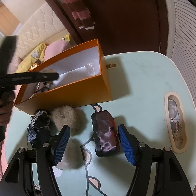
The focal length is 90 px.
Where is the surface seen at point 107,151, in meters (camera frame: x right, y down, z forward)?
(0.012, 0.063, 0.096)

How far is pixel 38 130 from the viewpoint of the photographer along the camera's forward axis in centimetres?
14.2

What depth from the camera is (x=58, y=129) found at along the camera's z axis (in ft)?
0.450

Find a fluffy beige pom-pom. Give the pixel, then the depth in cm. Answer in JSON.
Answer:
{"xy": [66, 117], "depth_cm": 14.7}

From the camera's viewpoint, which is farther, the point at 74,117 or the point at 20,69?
the point at 20,69

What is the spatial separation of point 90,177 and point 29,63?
0.872 metres

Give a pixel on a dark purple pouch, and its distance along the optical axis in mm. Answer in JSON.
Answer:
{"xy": [105, 134], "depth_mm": 105}

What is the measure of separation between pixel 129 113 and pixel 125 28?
705 millimetres

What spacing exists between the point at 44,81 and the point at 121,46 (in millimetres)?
768

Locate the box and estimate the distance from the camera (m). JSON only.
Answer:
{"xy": [71, 93], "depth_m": 0.146}

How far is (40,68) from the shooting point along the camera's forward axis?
236mm

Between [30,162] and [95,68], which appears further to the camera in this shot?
[95,68]

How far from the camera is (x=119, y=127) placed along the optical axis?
110 millimetres

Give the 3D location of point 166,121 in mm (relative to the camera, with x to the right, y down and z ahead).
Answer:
(112, 36, 117)

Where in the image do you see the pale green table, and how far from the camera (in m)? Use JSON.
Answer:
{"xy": [146, 78], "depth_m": 0.169}

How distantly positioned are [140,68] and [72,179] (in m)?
0.262

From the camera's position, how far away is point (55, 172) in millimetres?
122

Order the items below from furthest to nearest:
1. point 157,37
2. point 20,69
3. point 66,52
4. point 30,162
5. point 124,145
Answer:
point 20,69
point 157,37
point 66,52
point 124,145
point 30,162

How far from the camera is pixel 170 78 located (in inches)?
5.87

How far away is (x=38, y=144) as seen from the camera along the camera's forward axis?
0.141m

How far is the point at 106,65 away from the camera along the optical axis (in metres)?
0.219
